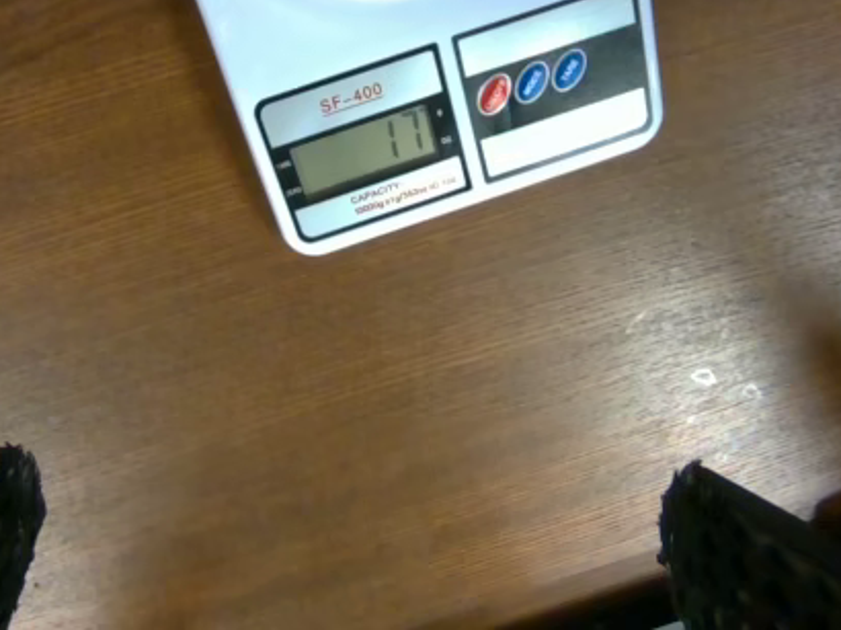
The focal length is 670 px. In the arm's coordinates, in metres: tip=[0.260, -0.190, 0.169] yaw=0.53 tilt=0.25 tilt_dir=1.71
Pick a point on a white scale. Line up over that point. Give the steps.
White scale: pixel (433, 37)
Where the gripper would land: (319, 254)
Offset right in the picture ~ 0.040 m
Offset up in the picture ~ 0.080 m
Picture right, in the arm's axes = (cos(yaw), sin(yaw)) = (cos(0.53), sin(0.53)) = (0.863, 0.506)
Picture up, in the arm's axes = (-sin(yaw), cos(yaw)) = (-0.506, 0.863)
Move = offset right * picture right + offset up * picture up = 0.040 * (0.863, 0.506) + 0.080 * (-0.506, 0.863) = (-0.006, 0.089) m
Goal = tip + move = (0.260, -0.190) + (-0.006, 0.089) = (0.254, -0.101) m
Length of the move = sqrt((-0.006)**2 + 0.089**2) = 0.089 m
Already lined up (within 0.02 m)? 0.089 >= 0.02, so no
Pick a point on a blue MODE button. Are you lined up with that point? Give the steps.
Blue MODE button: pixel (571, 66)
Where the gripper would land: (319, 254)
Offset right in the picture ~ 0.092 m
Offset up in the picture ~ 0.071 m
Picture right, in the arm's axes = (cos(yaw), sin(yaw)) = (cos(0.53), sin(0.53)) = (0.863, 0.506)
Picture up, in the arm's axes = (-sin(yaw), cos(yaw)) = (-0.506, 0.863)
Move = offset right * picture right + offset up * picture up = 0.092 * (0.863, 0.506) + 0.071 * (-0.506, 0.863) = (0.043, 0.108) m
Goal = tip + move = (0.260, -0.190) + (0.043, 0.108) = (0.303, -0.082) m
Length of the move = sqrt(0.043**2 + 0.108**2) = 0.116 m
Lined up (within 0.02 m)? 0.116 >= 0.02, so no
